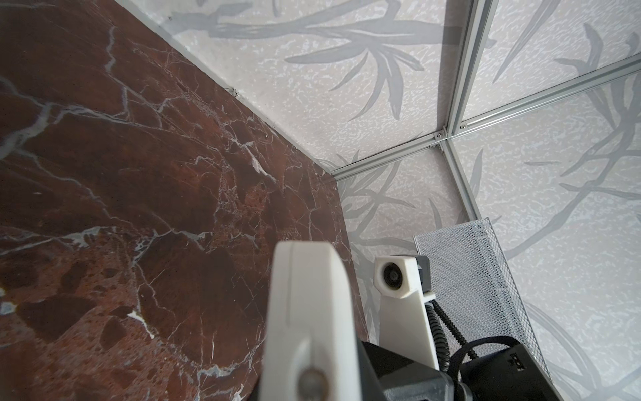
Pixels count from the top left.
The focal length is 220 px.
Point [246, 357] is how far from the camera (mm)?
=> 250 mm.
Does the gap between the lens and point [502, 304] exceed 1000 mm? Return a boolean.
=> False
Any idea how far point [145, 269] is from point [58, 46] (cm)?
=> 17.3 cm.
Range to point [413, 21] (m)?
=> 0.364 m.
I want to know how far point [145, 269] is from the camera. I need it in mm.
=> 184 mm.
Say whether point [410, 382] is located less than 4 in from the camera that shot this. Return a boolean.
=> False
